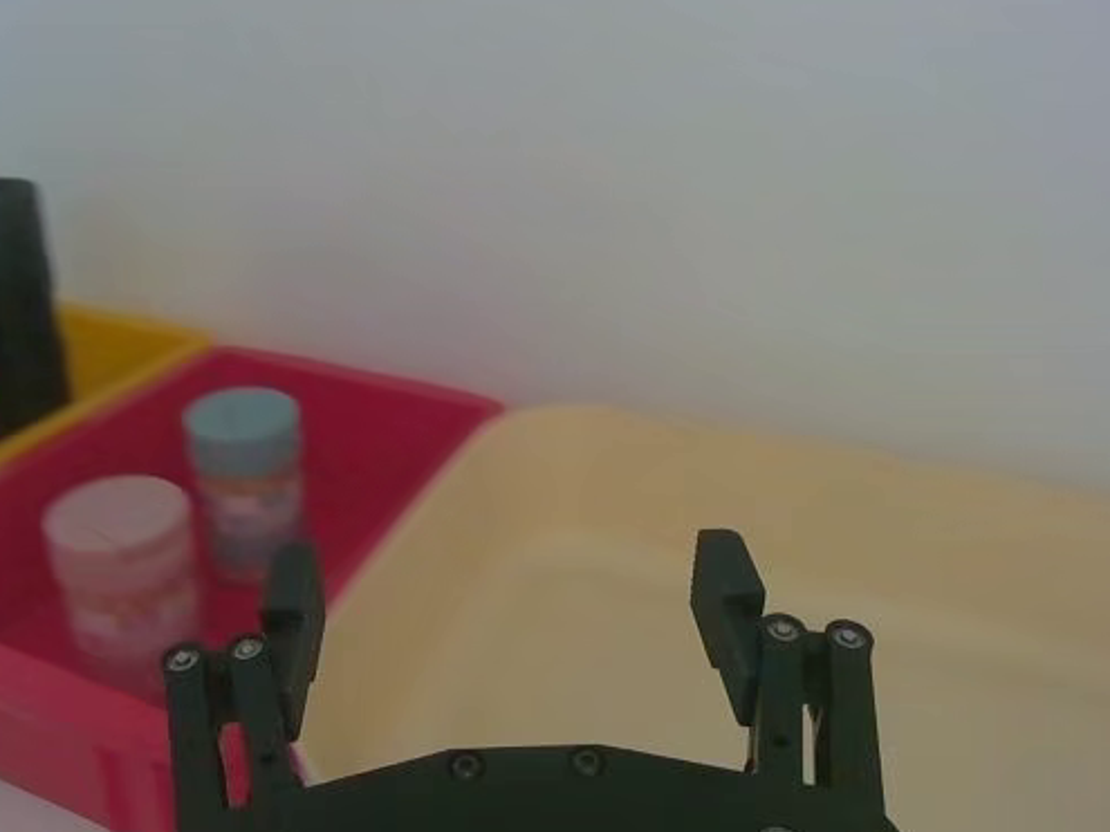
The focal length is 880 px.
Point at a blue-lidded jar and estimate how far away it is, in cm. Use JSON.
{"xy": [247, 442], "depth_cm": 37.0}
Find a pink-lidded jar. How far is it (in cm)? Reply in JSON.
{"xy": [117, 532], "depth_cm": 30.6}
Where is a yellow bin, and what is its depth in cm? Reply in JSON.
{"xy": [117, 353], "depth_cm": 51.6}
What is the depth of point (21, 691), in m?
0.256
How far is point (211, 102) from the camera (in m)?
0.476
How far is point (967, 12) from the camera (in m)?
0.324
